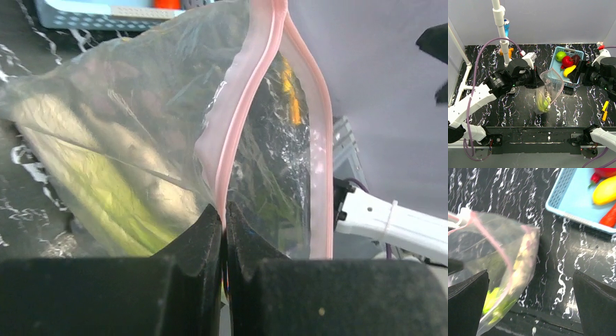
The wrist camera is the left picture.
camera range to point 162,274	1.3 inches
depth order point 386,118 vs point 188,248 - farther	point 386,118
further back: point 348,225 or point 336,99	point 336,99
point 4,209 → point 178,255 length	13.7 inches
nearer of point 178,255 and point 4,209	point 178,255
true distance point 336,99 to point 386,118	4.6 inches
